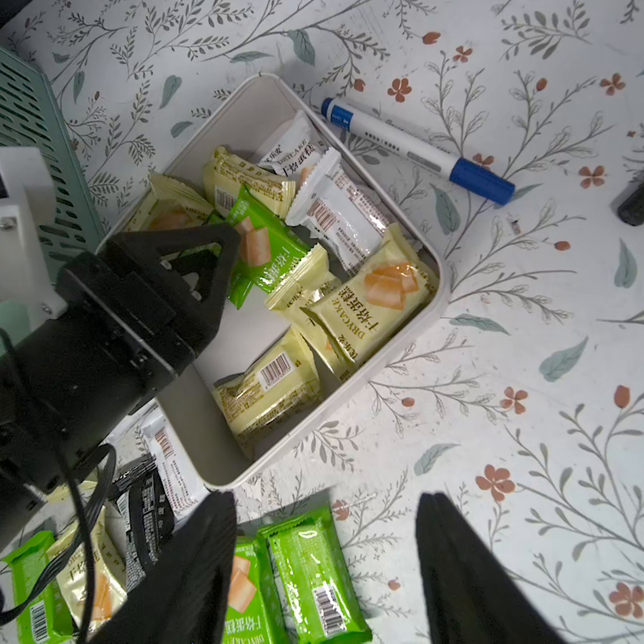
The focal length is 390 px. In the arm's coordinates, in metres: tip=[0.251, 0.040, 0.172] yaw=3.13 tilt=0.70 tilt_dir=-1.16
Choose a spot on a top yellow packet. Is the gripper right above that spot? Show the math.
Top yellow packet: pixel (363, 312)
Going straight down, the gripper lands at: (414, 421)
Offset right in the image: about -0.024 m
Offset up in the image: about 0.062 m
Image right, in the arm's axes = (cos(yaw), sin(yaw)) = (cos(3.13), sin(3.13)) = (-1.000, 0.012)
Image up, in the arm's axes = (-sin(yaw), cos(yaw)) = (-0.012, -1.000)
Move = offset right * image right + offset up * image up = -0.024 * (-1.000, 0.012) + 0.062 * (-0.012, -1.000) = (0.023, -0.062) m
Goal = tip + move = (0.251, 0.040) + (0.023, -0.062) = (0.274, -0.022) m
Distance to move = sqrt(0.023^2 + (-0.062)^2) = 0.066 m
Lined up (within 0.02 m)? 0.066 >= 0.02, so no
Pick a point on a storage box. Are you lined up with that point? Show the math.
Storage box: pixel (263, 104)
Going straight down, the gripper lands at: (414, 421)
Offset right in the image: about -0.095 m
Offset up in the image: about 0.202 m
Image right, in the arm's axes = (cos(yaw), sin(yaw)) = (cos(3.13), sin(3.13)) = (-1.000, 0.012)
Image up, in the arm's axes = (-sin(yaw), cos(yaw)) = (-0.012, -1.000)
Move = offset right * image right + offset up * image up = -0.095 * (-1.000, 0.012) + 0.202 * (-0.012, -1.000) = (0.093, -0.203) m
Goal = tip + move = (0.251, 0.040) + (0.093, -0.203) = (0.344, -0.163) m
Distance to move = sqrt(0.093^2 + (-0.203)^2) = 0.223 m
Lined up (within 0.02 m)? 0.223 >= 0.02, so no
